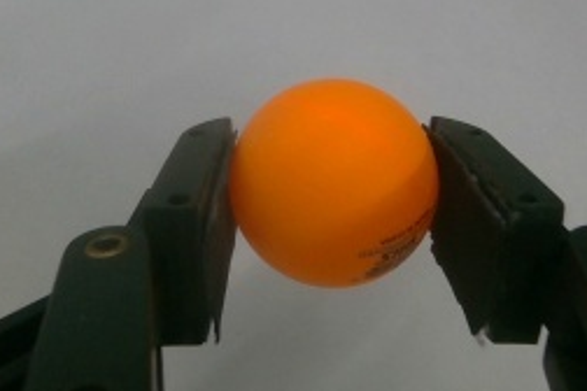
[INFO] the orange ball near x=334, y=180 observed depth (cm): 7.5
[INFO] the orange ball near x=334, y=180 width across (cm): 3.5
